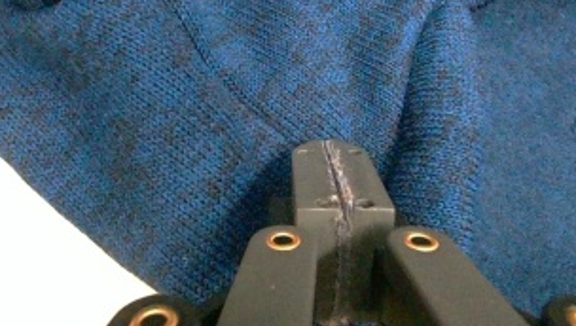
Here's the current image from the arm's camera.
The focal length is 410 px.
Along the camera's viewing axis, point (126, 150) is 11.7 cm out.
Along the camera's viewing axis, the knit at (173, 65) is 11.1 cm out.
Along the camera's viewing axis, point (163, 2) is 10.4 cm out.
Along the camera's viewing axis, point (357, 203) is 7.9 cm out.
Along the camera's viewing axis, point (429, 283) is 6.2 cm out.
